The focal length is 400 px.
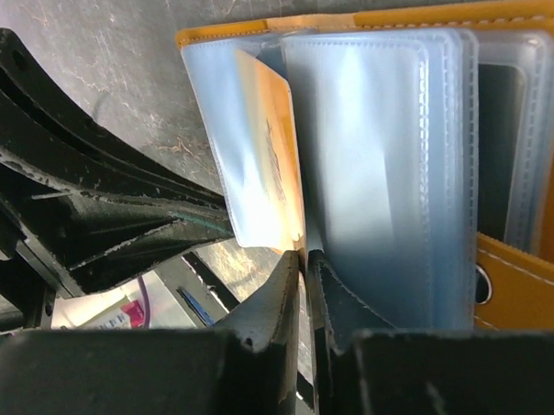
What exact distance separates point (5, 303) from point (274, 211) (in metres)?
0.105

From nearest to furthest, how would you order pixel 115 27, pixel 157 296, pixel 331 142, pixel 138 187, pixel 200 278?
pixel 331 142 → pixel 138 187 → pixel 115 27 → pixel 200 278 → pixel 157 296

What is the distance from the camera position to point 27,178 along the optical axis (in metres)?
0.138

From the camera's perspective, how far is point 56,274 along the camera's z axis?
0.166 m

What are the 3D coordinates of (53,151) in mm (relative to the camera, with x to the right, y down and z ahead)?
(-73, -18, 137)

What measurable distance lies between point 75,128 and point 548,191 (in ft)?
0.499

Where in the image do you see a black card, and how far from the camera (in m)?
(500, 147), 0.075 m

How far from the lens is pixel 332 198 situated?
0.361 feet

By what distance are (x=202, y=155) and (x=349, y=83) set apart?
0.487 ft

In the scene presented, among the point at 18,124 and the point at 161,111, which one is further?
the point at 161,111

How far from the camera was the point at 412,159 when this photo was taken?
79 millimetres

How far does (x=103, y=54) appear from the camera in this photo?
0.284 meters

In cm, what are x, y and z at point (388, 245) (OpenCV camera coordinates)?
(2.7, 0.9, 9.4)

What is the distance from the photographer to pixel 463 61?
0.214ft

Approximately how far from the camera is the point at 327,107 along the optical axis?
98 millimetres

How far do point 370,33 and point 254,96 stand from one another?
0.191 ft

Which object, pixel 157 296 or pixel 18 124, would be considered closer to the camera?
pixel 18 124

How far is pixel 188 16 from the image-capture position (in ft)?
0.554
